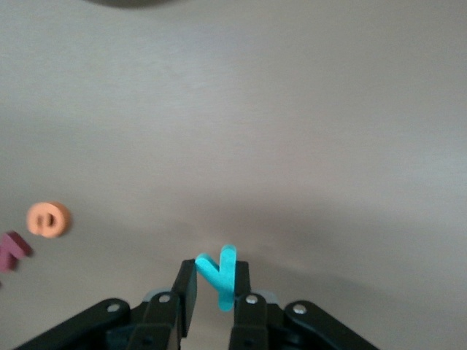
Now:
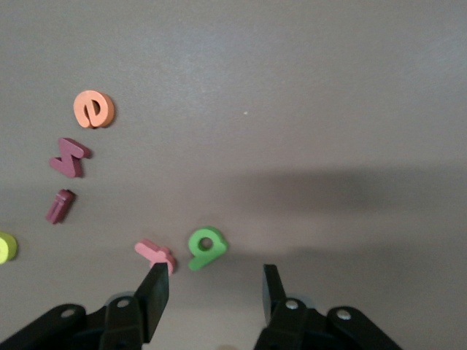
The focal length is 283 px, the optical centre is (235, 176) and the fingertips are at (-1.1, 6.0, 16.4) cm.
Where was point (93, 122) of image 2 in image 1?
[42, 231]
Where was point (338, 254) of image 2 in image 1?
out of view
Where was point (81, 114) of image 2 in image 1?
[32, 222]
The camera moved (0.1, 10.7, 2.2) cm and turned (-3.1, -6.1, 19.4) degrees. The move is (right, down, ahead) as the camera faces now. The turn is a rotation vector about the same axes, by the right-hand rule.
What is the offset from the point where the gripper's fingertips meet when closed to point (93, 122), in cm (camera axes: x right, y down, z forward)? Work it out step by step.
Same point in image 1: (42, 231)
Lens distortion: small
Corrected for the turn = (42, 231) rotated by (3.1, 6.1, -19.4) degrees = (109, 264)
Parallax in y = 264 - 122 = 142 px
Pixels from centre = 264 - 176 = 88 px
Depth = (focal length * move down - pixels from centre * move ahead) / parallax = (283 * 10.7 - 88 * 2.2) / 142 = (3028.1 - 193.6) / 142 = 2834.5 / 142 = 20.0 cm
Right of the camera = (x - centre x) * depth / focal length = (93 - 235) * 20.0 / 283 = -10.0 cm
Down from the camera = (y - centre y) * depth / focal length = (122 - 176) * 20.0 / 283 = -3.8 cm
From the fingertips = (right, down, depth) - fingertips = (-10.0, -3.8, 20.0) - (-1.1, 6.0, 16.4) = (-8.9, -9.8, 3.6) cm
Between the fingers? no
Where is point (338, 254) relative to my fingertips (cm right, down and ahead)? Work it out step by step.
Same point in image 1: out of view, so can't triangulate
Depth by eye: about 20.3 cm
Right of the camera = (x - centre x) * depth / focal length = (338 - 235) * 20.3 / 283 = 7.4 cm
Down from the camera = (y - centre y) * depth / focal length = (254 - 176) * 20.3 / 283 = 5.6 cm
From the fingertips = (right, down, depth) - fingertips = (7.4, 5.6, 20.3) - (-1.1, 6.0, 16.4) = (8.5, -0.4, 3.9) cm
Between the fingers? no
